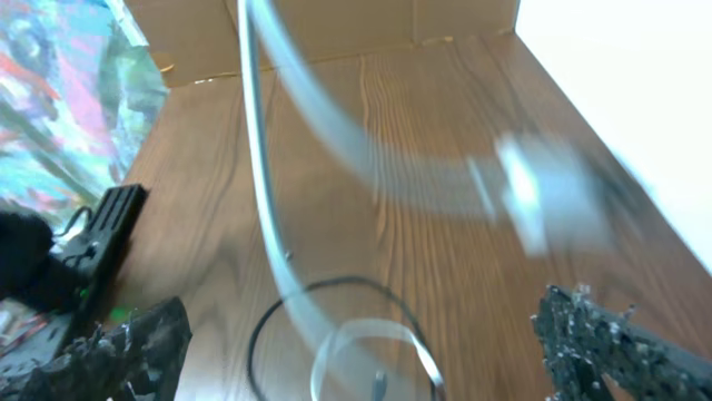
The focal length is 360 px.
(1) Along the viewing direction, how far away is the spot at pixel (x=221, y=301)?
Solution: 18.1 inches
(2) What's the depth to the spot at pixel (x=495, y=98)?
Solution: 25.5 inches
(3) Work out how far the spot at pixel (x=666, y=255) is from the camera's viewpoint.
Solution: 16.1 inches
